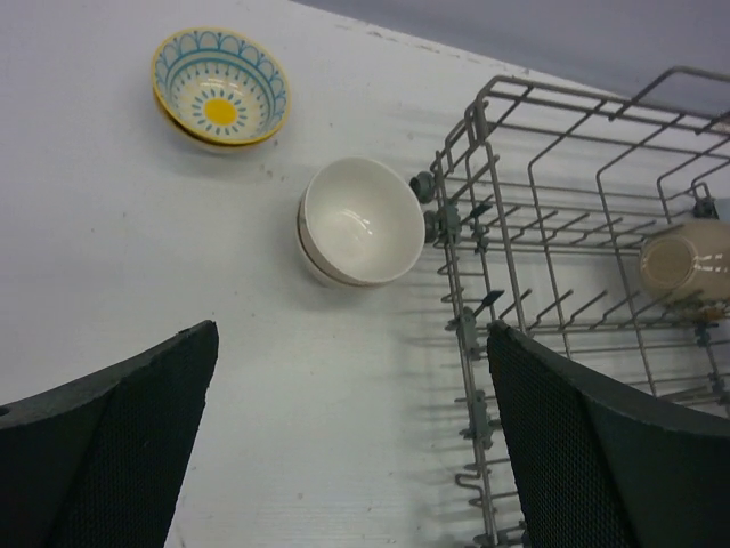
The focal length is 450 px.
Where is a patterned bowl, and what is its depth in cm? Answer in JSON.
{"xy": [219, 85], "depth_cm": 44.3}
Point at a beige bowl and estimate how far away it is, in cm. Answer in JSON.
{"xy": [686, 262], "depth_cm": 46.0}
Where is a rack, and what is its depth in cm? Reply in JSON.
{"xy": [559, 210], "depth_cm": 57.3}
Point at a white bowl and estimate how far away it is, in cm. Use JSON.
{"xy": [361, 217], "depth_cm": 42.9}
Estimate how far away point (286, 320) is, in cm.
42.5
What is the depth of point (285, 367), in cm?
41.2
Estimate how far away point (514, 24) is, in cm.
59.9
